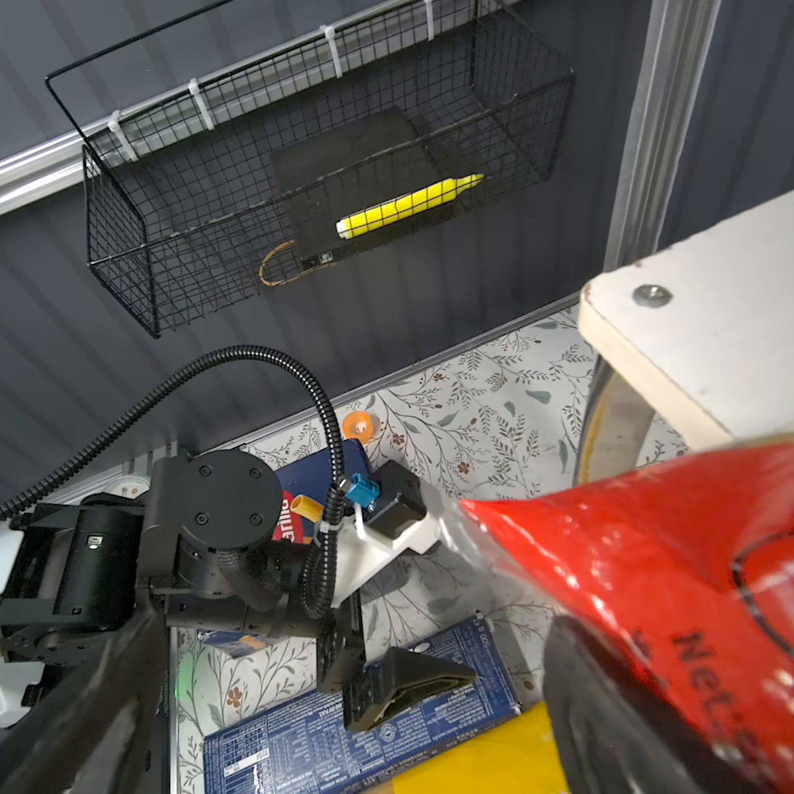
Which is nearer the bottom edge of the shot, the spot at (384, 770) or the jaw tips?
the spot at (384, 770)
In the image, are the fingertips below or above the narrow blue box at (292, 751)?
above
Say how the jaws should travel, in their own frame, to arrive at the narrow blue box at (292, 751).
left: 5.7 cm, down: 33.0 cm, forward: 14.4 cm
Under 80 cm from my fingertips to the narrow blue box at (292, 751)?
yes
